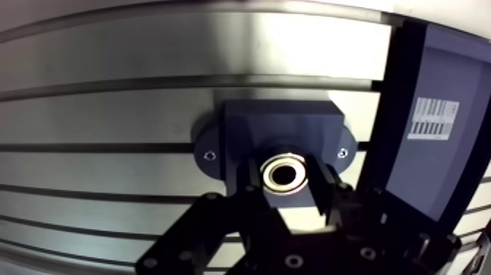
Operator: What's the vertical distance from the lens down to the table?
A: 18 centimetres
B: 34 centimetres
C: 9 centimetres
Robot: A
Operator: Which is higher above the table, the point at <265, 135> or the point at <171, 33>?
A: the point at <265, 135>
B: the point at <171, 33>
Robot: A
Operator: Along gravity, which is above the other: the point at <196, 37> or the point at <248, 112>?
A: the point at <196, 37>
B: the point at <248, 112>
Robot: B
